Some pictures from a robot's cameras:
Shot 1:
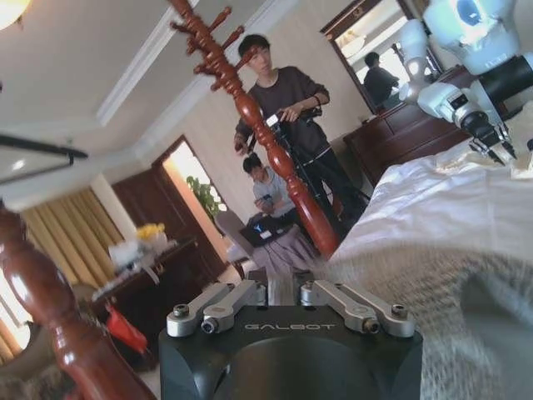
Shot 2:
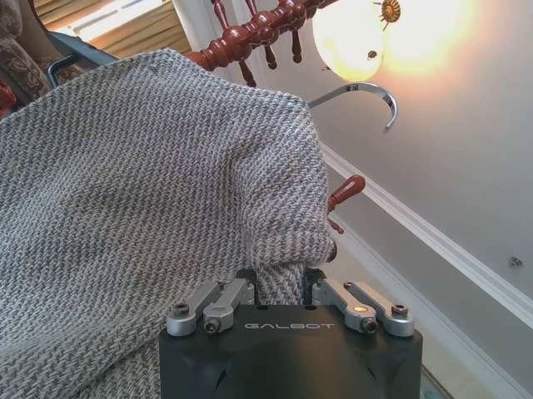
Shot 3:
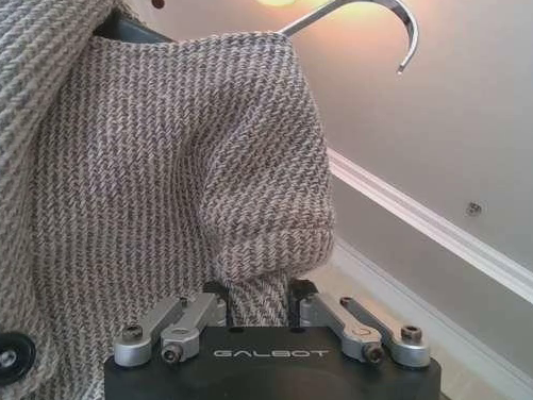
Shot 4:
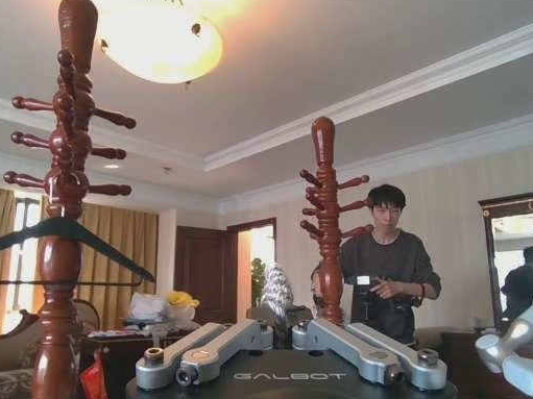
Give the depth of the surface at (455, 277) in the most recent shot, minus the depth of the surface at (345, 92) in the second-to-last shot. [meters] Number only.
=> 0.65
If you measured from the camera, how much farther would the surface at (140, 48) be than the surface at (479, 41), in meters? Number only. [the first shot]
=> 1.86
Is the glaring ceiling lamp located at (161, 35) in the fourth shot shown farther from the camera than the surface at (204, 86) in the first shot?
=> Nope
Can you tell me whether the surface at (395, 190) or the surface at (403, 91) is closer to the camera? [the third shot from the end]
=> surface at (403, 91)
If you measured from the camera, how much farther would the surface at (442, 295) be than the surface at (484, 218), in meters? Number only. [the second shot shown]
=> 0.84
